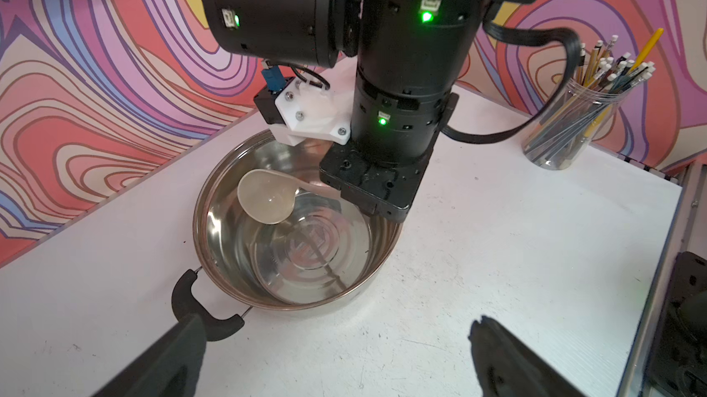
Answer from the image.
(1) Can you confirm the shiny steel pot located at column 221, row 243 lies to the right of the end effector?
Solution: No
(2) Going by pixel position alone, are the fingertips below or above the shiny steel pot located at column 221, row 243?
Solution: Below
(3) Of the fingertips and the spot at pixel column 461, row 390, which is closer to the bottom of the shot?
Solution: The spot at pixel column 461, row 390
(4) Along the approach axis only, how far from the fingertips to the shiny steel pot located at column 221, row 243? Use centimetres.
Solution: 21.5 centimetres
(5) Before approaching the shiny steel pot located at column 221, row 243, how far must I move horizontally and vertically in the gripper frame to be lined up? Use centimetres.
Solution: Left by 14.7 centimetres, then down by 14.2 centimetres
